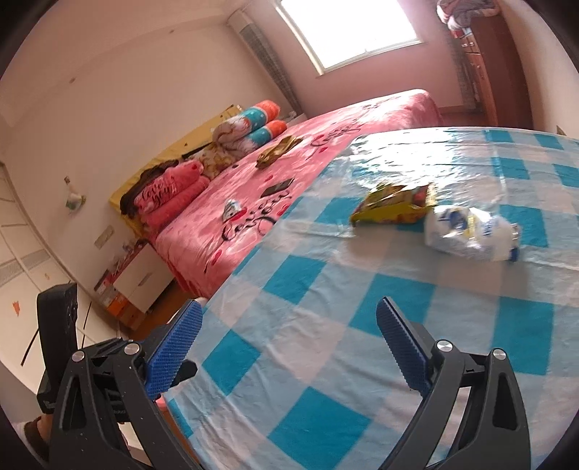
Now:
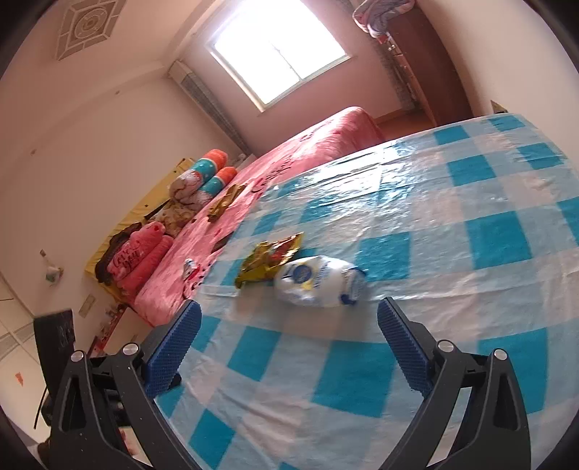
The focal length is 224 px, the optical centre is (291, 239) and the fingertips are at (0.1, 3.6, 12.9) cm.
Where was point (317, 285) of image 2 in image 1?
[488, 233]
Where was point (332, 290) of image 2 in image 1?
[503, 241]
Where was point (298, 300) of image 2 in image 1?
[462, 248]
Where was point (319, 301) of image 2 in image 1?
[490, 251]
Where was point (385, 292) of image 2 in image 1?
[535, 256]
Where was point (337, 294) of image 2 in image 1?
[509, 246]
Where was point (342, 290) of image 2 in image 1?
[512, 244]
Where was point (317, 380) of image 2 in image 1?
[490, 340]
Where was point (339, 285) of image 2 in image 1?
[510, 238]
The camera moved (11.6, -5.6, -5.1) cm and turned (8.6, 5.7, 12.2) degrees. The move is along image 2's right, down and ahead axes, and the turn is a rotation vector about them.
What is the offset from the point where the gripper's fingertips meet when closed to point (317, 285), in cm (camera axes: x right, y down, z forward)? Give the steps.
Match in image 1: (488, 233)
Lens distortion: too large to triangulate
Depth: about 19.3 cm
Right of the camera = (x - centre x) * depth / focal length = (317 - 291) * 19.3 / 224 = 2.2 cm
Down from the camera = (y - centre y) * depth / focal length = (285 - 239) * 19.3 / 224 = 4.0 cm
Offset = (right, down, depth) - fingertips = (2.2, 4.0, 19.3) - (0.1, 3.6, 12.9) = (2.1, 0.4, 6.4) cm
If I closed now, would that point be between the fingertips? no
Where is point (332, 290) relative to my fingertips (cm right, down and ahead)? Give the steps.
Match in image 1: (503, 241)
Lens distortion: too large to triangulate
Depth: about 17.6 cm
Right of the camera = (x - centre x) * depth / focal length = (332 - 291) * 17.6 / 224 = 3.2 cm
Down from the camera = (y - centre y) * depth / focal length = (290 - 239) * 17.6 / 224 = 4.0 cm
Offset = (right, down, depth) - fingertips = (3.2, 4.0, 17.6) - (0.1, 3.6, 12.9) = (3.1, 0.4, 4.7) cm
If I closed now, would that point be between the fingertips? no
